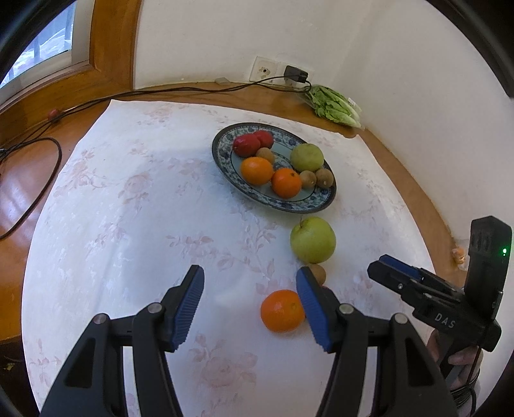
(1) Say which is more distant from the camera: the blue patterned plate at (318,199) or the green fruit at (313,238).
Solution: the blue patterned plate
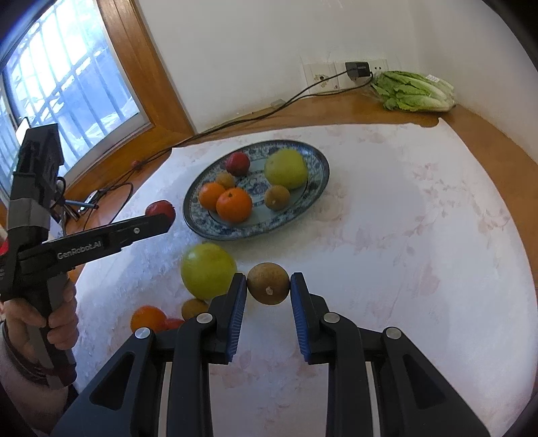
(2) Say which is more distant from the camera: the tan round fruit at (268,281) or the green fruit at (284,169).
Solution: the green fruit
